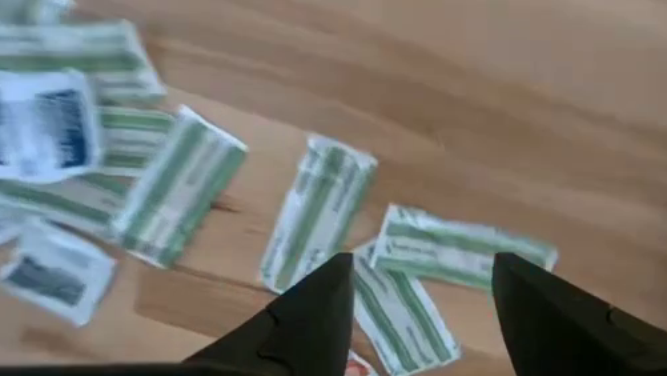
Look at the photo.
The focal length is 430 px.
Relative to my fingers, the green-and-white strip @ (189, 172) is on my left.
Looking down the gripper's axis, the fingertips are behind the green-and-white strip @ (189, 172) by 10.2 cm.
